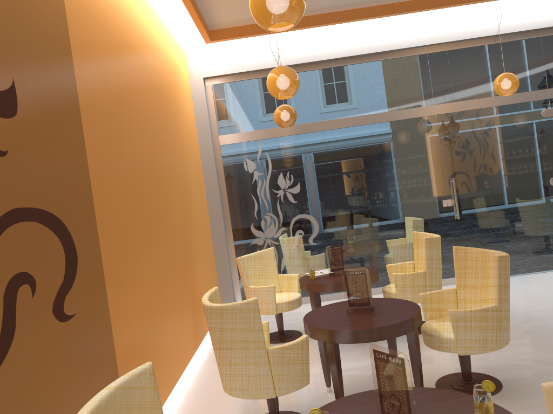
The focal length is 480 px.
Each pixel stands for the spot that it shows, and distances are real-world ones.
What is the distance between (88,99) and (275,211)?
4.18m

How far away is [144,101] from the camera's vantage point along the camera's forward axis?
4464mm

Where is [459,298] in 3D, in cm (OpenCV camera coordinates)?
(150, 76, 393)

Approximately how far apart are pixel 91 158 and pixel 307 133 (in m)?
4.36

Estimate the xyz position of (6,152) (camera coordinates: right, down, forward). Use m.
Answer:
(-1.21, -0.25, 2.14)

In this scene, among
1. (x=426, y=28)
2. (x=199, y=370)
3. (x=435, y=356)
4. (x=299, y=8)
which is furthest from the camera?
(x=426, y=28)

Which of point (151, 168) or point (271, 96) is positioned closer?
point (151, 168)

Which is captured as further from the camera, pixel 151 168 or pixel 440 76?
pixel 440 76

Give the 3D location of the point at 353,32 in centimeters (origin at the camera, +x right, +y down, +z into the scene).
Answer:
(112, -252, 690)

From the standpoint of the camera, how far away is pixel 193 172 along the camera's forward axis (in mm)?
6299

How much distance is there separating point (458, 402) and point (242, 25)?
5703 mm

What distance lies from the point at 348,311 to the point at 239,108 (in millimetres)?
4239

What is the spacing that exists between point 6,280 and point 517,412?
3.13m

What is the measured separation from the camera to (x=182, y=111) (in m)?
6.15

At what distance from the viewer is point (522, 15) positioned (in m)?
6.82

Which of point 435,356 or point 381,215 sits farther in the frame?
point 381,215

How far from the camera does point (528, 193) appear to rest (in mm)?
6960

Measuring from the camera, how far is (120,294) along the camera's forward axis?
3241mm

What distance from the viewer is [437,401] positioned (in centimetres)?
201

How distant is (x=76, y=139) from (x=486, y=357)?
146 inches

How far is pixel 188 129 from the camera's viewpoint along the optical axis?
21.0ft

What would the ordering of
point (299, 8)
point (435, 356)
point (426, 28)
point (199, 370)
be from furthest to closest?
1. point (426, 28)
2. point (199, 370)
3. point (435, 356)
4. point (299, 8)

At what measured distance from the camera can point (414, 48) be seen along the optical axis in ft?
22.8
